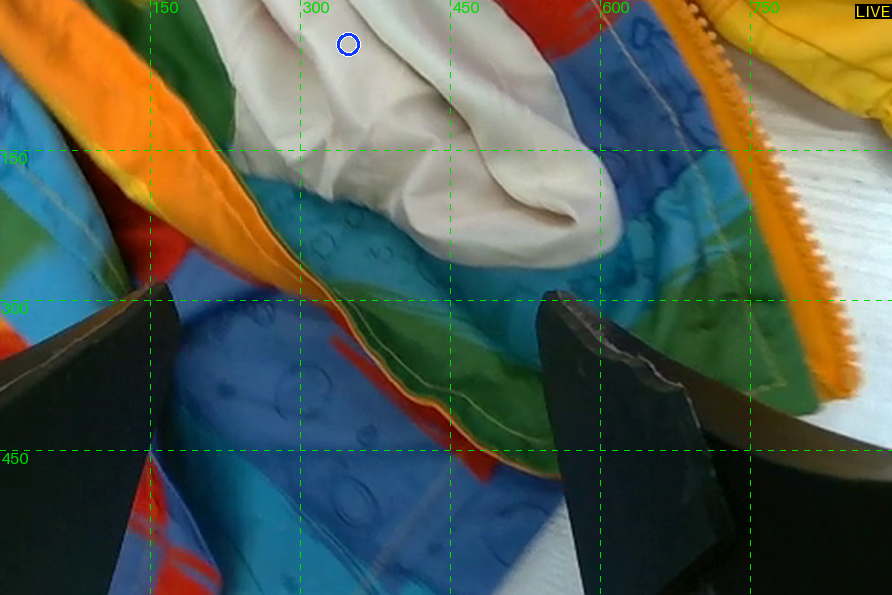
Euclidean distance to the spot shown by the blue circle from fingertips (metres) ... 0.075
